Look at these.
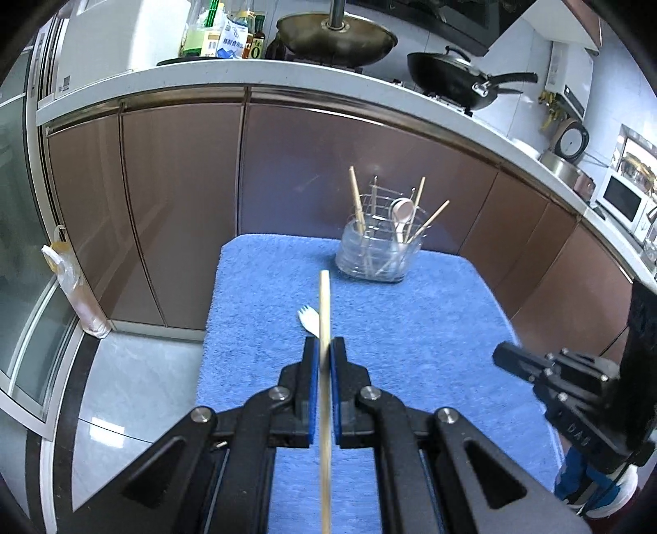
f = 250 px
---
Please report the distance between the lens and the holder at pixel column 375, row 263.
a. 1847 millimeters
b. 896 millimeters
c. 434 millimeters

c

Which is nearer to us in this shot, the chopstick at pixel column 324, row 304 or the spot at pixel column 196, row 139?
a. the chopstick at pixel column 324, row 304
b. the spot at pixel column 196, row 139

a

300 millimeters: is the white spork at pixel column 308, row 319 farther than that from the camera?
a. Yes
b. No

a

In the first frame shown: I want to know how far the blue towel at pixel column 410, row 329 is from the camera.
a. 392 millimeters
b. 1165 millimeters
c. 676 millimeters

a

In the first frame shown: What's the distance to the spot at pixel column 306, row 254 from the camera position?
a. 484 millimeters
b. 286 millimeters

a

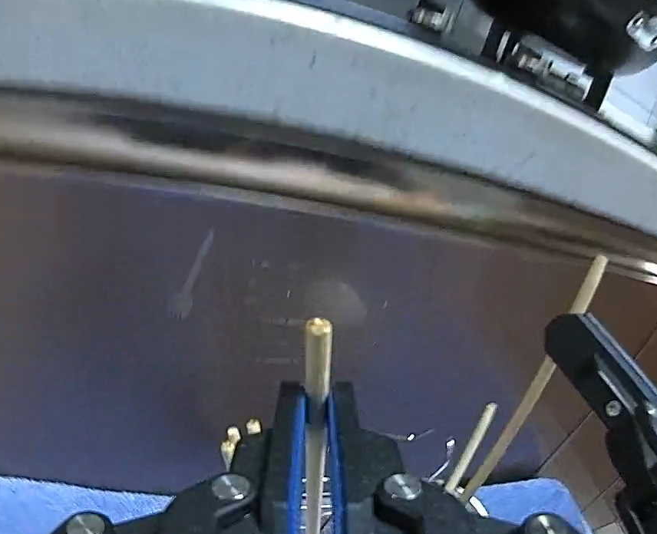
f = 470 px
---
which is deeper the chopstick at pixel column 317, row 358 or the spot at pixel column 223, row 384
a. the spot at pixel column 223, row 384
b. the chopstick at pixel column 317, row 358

a

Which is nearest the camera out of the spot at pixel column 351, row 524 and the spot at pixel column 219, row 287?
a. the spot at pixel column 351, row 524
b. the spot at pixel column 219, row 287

a

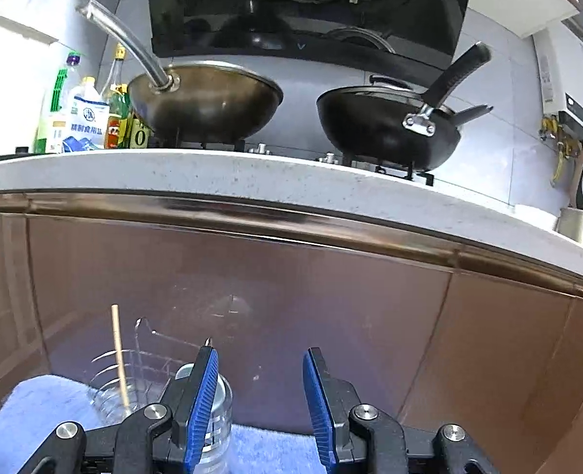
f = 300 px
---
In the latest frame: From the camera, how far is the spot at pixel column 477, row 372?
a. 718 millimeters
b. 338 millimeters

b

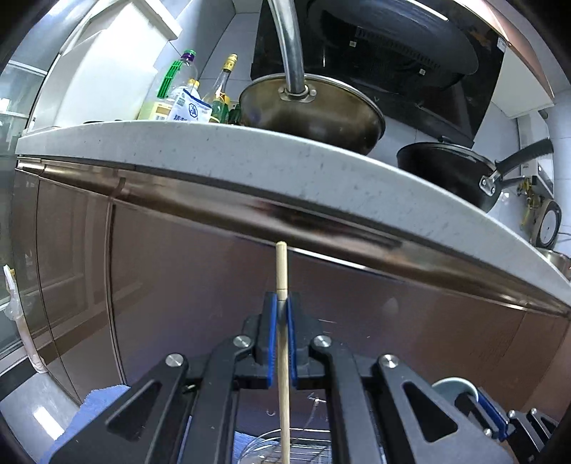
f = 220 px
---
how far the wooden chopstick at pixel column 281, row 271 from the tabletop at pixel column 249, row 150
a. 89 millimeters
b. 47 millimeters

a

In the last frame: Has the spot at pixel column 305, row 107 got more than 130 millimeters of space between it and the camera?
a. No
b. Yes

b

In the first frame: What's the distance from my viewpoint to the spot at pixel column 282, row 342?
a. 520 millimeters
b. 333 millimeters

b

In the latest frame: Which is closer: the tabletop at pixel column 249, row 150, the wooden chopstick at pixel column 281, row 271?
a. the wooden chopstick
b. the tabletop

a

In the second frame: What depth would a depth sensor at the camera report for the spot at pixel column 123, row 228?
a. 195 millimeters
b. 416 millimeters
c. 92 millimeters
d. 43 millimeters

a

